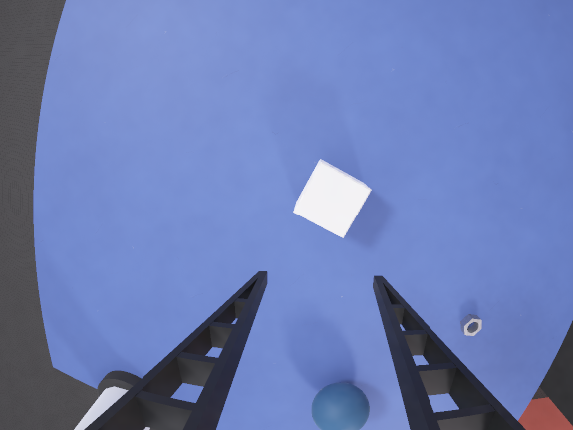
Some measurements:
Left or right: which way must the jaws travel to line up with the spot at pixel (491,306)?
A. right B. left
Answer: A. right
left or right for the ball at (340,409)
A. left B. right
Answer: B. right
How far forward along the approach axis does the block at (331,199) sit relative to the gripper's fingertips?
A. 10.5 centimetres B. 23.1 centimetres
Answer: A. 10.5 centimetres
What's the sideways correction so the jaws line up with the nut at (468,321)?
A. 14.2 centimetres to the right B. 14.2 centimetres to the left
Answer: A. 14.2 centimetres to the right
Gripper needs to face the block at (331,199). What's the shift across and up/down?
Answer: 0.6 centimetres to the right, 1.3 centimetres up
